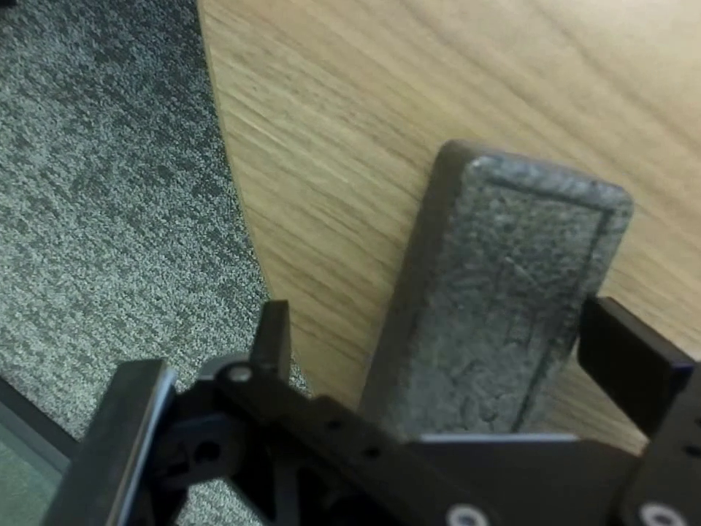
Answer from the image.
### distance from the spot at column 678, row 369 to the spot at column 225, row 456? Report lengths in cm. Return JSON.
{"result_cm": 10.2}

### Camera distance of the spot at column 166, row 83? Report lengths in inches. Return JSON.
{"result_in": 37.6}

